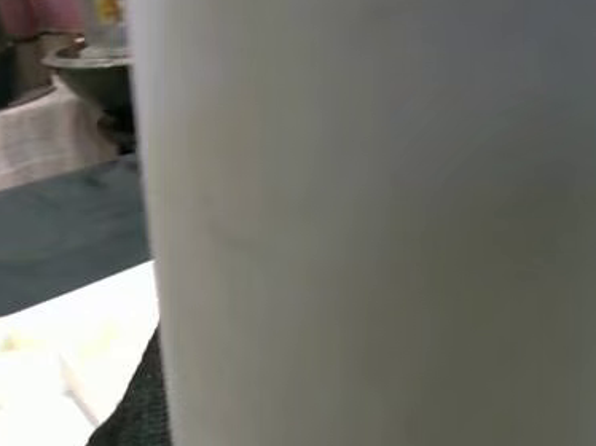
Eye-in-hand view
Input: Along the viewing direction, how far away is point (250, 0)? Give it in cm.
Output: The range from the camera to point (250, 0) is 4.4 centimetres.
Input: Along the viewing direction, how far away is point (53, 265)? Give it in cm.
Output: The range from the camera to point (53, 265) is 51.2 centimetres.
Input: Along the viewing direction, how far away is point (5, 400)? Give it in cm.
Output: The range from the camera to point (5, 400) is 31.0 centimetres.
